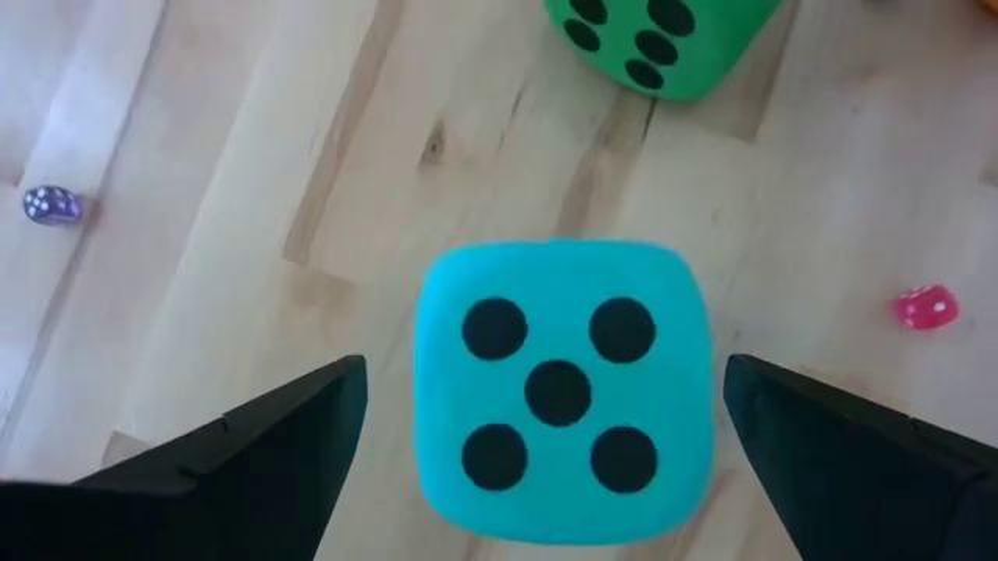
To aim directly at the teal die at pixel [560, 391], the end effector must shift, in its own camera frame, down.
